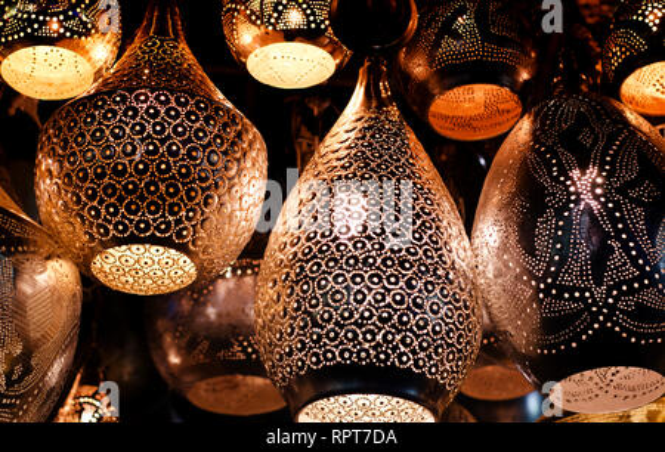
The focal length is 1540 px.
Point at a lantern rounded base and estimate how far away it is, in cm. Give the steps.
Location: (144, 269)
Edge pixels: (90, 266), (195, 272)
Apparent span = √((195 − 90)² + (272 − 266)²) = 105 px
Real span ≈ 12.0 cm
Depth = focal length × real span ÷ apparent span = 1540 × 12.0 ÷ 105 = 176.0 cm
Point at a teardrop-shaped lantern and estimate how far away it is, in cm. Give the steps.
Location: (368, 275)
Edge pixels: (365, 420), (371, 59)
Apparent span = √((371 − 365)² + (420 − 59)²) = 361 px
Real span ≈ 37.9 cm
Depth = focal length × real span ÷ apparent span = 1540 × 37.9 ÷ 361 = 161.7 cm
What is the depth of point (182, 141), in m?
1.656
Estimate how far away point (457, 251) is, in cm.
165.1
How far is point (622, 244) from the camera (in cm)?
161.7
